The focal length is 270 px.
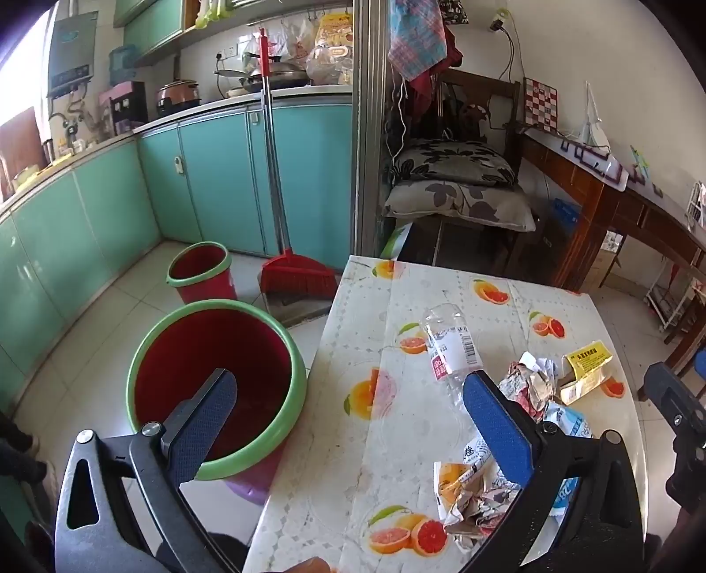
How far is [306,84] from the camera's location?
0.847 meters

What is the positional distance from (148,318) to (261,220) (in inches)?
26.39

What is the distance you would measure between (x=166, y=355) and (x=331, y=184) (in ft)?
2.511

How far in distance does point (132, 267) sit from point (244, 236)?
0.785 meters

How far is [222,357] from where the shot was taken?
40.3cm

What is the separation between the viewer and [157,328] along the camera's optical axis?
1.017 feet

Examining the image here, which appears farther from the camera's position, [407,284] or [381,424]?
[407,284]

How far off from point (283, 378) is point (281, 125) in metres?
0.820

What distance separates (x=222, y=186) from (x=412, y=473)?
3.936ft

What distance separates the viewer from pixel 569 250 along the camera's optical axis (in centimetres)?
46.7

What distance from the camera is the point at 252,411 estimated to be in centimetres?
44.4

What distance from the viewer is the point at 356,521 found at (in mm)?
187

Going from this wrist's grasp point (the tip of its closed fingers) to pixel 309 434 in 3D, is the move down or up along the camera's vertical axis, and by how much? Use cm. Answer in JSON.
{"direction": "down", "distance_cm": 12.0}

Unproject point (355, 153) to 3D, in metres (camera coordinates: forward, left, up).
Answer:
(0.587, -0.018, 0.323)

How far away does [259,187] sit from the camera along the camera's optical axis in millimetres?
988

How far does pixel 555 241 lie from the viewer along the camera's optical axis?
98.6 cm

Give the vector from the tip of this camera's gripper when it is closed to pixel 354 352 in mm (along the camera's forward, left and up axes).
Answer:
(212, -9, -45)

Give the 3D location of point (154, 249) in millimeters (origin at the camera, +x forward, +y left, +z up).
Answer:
(1350, 1193, 250)

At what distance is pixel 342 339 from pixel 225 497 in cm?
58.1

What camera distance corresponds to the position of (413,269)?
474mm

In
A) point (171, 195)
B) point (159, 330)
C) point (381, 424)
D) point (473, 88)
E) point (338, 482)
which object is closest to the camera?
point (338, 482)

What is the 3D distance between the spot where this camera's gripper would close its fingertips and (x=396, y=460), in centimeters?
18.4

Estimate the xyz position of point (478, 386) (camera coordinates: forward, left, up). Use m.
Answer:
(0.095, -0.052, -0.039)

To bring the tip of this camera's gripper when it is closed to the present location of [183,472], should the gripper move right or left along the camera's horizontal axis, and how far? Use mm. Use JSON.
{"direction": "left", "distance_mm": 50}

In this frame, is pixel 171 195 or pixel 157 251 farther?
pixel 157 251

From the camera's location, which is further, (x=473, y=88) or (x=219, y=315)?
(x=473, y=88)

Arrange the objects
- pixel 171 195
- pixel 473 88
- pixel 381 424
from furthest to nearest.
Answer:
pixel 171 195 > pixel 473 88 > pixel 381 424
